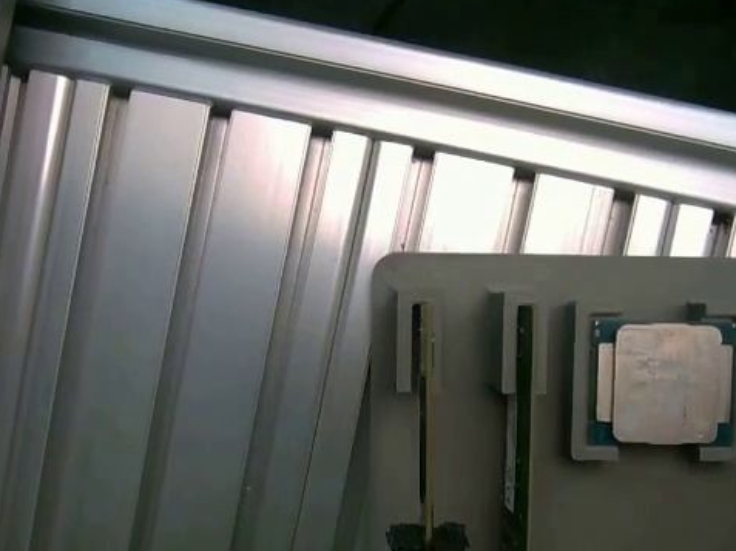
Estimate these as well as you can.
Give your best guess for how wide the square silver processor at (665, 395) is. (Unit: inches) 1.9in.
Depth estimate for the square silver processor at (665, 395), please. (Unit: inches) 8.5in.
